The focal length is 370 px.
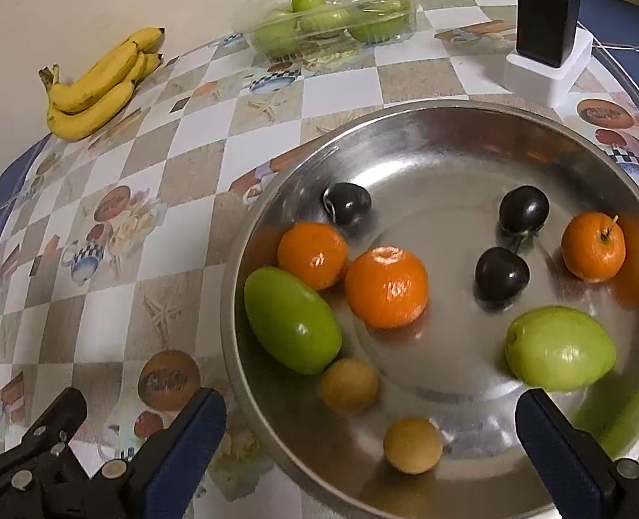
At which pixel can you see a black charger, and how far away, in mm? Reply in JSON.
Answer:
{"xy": [547, 19], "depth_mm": 177}

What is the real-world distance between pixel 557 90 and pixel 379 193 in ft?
0.537

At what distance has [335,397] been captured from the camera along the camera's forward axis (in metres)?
0.157

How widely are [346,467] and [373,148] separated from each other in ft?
0.591

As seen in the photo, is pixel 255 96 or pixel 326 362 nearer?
pixel 326 362

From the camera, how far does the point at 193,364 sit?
20.9cm

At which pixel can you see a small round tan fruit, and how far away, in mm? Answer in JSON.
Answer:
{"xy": [413, 445], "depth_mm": 136}

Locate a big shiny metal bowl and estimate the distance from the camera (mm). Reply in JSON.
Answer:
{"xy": [490, 160], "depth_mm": 207}

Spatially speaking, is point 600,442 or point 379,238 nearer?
point 600,442

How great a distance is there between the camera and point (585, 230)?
0.146m

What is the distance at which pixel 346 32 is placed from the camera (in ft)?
1.003

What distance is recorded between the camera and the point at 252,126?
11.74 inches

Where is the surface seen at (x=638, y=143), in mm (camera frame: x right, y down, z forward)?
(232, -95, 187)

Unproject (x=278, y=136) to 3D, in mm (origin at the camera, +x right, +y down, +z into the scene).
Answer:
(-34, -98, 281)

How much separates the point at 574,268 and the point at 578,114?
151 millimetres

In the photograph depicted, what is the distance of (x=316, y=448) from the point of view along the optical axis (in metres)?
0.147

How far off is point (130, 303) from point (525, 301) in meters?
0.263

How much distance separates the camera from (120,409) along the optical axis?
8.21 inches

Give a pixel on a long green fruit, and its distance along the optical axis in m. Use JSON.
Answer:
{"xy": [292, 319], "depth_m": 0.162}

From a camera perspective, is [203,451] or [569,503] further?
[203,451]

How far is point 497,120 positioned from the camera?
195mm
